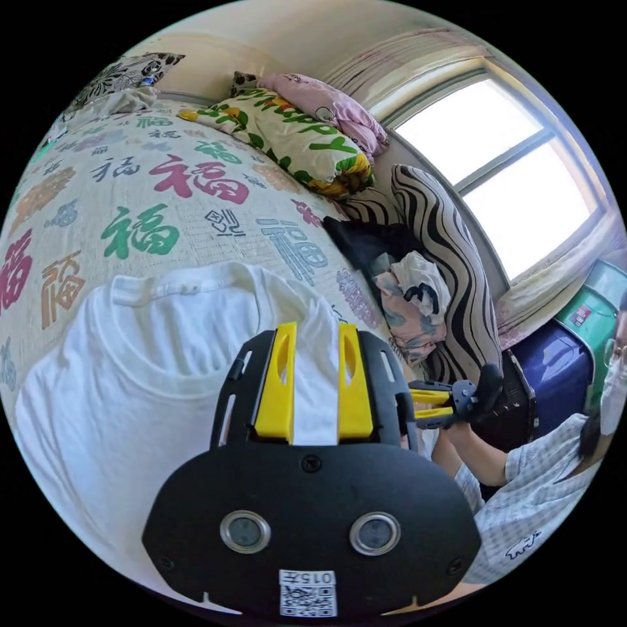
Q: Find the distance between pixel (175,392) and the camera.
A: Somewhere near 6.3 in.
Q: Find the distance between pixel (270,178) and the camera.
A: Somewhere near 23.7 in.
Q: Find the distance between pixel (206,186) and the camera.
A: Somewhere near 13.4 in.
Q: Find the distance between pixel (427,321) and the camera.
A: Somewhere near 24.8 in.
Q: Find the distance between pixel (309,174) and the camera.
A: Somewhere near 29.7 in.
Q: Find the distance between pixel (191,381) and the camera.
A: Somewhere near 7.0 in.
